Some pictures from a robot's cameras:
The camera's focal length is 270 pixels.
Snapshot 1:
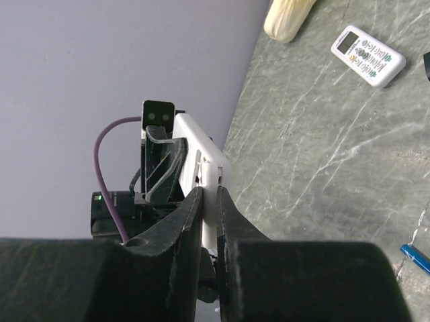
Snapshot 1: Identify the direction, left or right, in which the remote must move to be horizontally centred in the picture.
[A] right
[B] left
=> B
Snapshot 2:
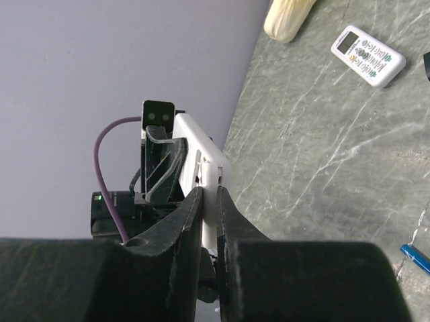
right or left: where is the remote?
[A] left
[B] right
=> B
